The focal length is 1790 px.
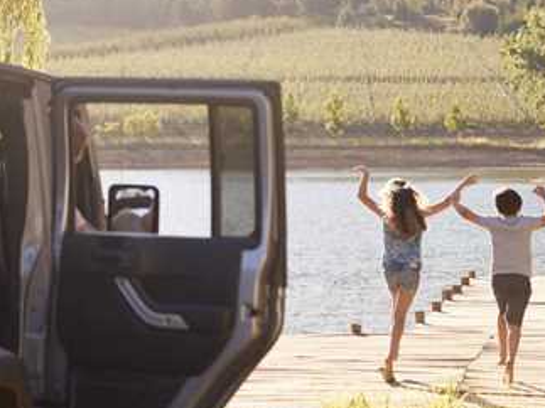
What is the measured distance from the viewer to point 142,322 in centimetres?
583

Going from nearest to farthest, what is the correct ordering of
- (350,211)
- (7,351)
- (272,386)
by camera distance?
1. (7,351)
2. (272,386)
3. (350,211)

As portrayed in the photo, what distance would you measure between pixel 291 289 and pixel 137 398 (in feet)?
89.7

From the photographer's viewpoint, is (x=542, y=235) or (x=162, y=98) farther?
(x=542, y=235)

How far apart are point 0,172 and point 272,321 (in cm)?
105

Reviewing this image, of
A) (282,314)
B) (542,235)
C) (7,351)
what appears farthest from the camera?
(542,235)

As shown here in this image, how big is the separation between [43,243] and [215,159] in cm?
67

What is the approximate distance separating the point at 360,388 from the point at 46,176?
7067 millimetres

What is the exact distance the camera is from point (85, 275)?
5.89 m

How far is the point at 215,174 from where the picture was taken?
20.3ft

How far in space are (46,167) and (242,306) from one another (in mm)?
870

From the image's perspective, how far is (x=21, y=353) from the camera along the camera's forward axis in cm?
580

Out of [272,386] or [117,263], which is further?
[272,386]

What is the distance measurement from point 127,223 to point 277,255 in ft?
2.60

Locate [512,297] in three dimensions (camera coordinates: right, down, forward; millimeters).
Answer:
(1733, 678, 12927)

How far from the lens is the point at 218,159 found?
6225 mm

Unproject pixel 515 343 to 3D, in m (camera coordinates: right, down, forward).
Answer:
(1.76, 1.01, 12.96)

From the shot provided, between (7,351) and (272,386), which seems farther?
(272,386)

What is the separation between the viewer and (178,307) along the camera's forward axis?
19.2ft

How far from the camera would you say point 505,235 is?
42.4ft

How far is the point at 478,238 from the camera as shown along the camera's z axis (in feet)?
164

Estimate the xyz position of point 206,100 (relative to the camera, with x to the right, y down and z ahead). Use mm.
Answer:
(-219, -346, 5976)

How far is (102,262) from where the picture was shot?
5872 millimetres
